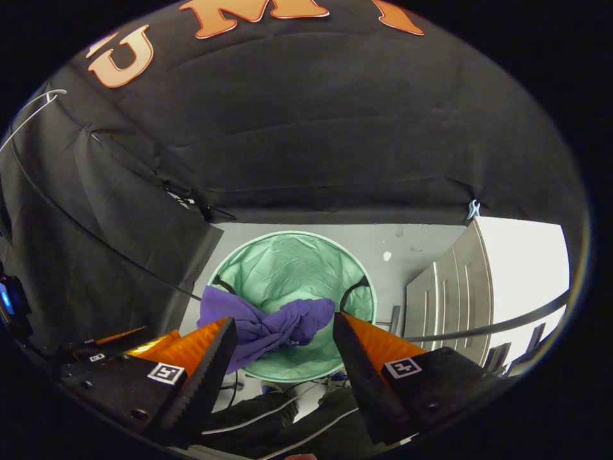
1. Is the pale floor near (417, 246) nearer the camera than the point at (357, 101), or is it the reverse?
the point at (357, 101)
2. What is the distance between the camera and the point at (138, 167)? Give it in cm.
72.5 centimetres
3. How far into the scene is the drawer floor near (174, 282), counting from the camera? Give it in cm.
not in this picture
